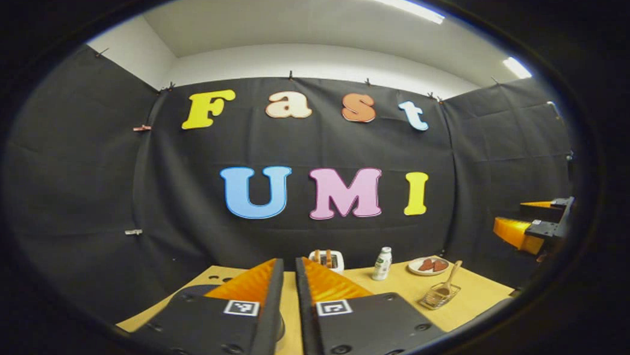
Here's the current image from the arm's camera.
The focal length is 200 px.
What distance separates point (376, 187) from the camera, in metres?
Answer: 0.885 metres
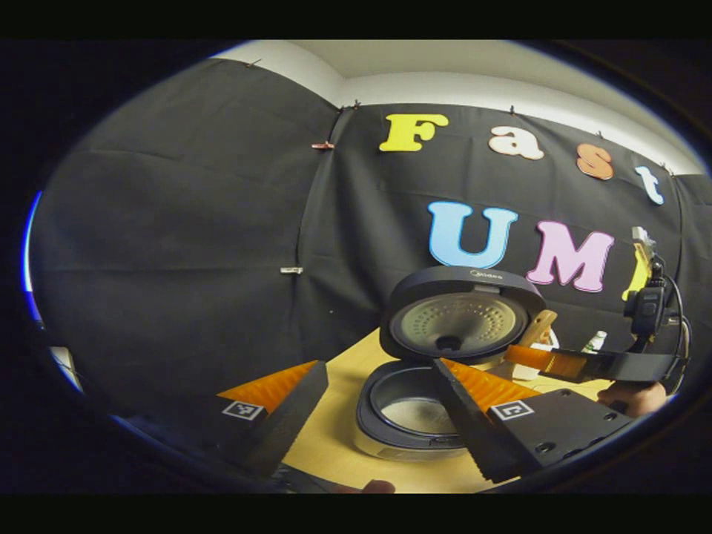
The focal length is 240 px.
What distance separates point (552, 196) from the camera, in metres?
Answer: 0.612 metres
